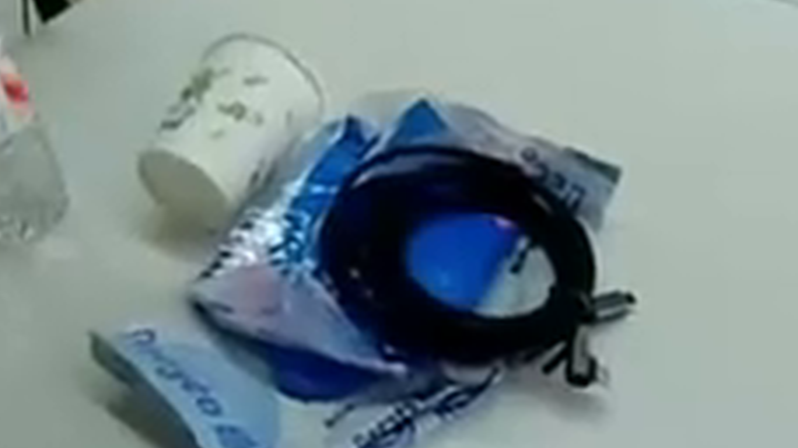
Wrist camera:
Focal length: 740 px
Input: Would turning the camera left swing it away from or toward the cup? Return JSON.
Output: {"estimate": "toward"}
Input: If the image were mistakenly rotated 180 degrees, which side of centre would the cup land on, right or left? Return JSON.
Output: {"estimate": "right"}
